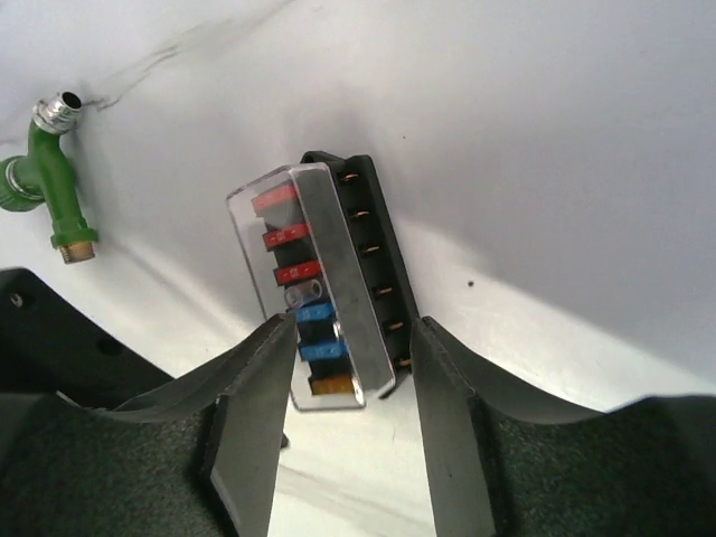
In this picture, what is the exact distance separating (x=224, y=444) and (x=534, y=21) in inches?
5.91

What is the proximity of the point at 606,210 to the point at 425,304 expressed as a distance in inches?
2.96

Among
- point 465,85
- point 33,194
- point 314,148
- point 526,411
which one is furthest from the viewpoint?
point 33,194

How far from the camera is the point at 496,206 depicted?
0.159 metres

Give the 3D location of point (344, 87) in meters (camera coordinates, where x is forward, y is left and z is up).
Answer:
(0.183, 0.007, 0.077)

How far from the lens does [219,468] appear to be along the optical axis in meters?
0.070

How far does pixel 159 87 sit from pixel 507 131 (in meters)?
0.199

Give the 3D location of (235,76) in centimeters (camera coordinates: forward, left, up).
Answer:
(21.5, 6.2, 9.6)

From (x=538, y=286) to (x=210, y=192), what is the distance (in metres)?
0.177

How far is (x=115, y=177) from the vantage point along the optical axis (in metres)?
0.290

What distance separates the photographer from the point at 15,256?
1.362ft

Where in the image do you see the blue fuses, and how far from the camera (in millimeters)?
(324, 350), 169 millimeters

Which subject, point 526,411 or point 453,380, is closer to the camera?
point 526,411

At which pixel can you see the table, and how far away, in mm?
(559, 134), 143 mm

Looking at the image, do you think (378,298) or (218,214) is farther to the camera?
(218,214)

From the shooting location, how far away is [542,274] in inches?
6.09

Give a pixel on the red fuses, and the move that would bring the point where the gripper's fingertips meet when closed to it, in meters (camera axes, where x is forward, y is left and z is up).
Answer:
(285, 236), offset (0.020, 0.023, 0.031)

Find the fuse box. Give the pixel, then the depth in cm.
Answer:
[374, 256], 17.6 cm

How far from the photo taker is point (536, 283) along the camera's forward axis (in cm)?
15.7

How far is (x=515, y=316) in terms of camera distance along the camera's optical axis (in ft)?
0.535

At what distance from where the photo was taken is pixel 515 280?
0.526ft

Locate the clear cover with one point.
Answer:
[326,224]
